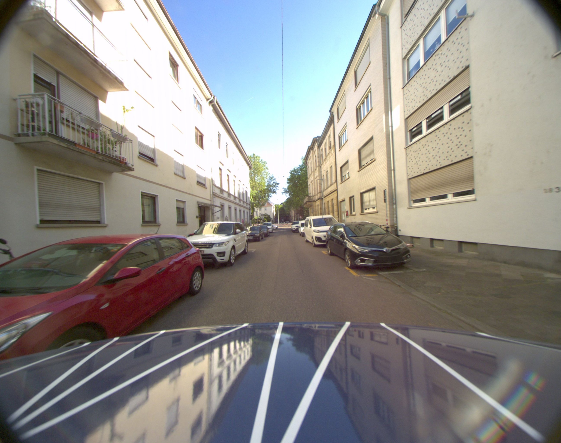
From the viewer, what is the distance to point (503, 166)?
5.16m

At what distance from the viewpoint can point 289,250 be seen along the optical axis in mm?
11815

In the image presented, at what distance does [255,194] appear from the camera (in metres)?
41.1

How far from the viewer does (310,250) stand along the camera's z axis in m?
11.8

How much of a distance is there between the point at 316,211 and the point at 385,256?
2659cm

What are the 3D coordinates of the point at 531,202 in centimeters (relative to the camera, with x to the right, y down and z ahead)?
(586, -50, 463)

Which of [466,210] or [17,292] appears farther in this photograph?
[466,210]

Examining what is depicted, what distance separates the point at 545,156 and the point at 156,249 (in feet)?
27.3

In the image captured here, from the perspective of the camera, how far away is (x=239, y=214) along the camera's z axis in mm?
26994

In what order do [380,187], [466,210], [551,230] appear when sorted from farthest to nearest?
1. [380,187]
2. [466,210]
3. [551,230]

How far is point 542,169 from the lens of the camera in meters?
4.40

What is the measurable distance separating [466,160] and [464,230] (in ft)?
7.28

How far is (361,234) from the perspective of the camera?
7.27 m

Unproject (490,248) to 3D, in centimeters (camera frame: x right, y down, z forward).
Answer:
(594, 71, 561)

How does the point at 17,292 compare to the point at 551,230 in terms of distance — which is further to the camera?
the point at 551,230

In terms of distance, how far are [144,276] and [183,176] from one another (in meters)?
10.8

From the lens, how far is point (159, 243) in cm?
386

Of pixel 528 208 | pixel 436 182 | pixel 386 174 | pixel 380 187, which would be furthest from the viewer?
pixel 380 187

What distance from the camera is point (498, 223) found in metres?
5.36

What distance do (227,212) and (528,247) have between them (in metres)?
20.6

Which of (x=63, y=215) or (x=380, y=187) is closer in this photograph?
(x=63, y=215)

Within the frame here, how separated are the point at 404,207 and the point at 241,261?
8141 mm

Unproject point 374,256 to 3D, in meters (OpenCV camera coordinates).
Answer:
(2.67, 0.93, 5.66)
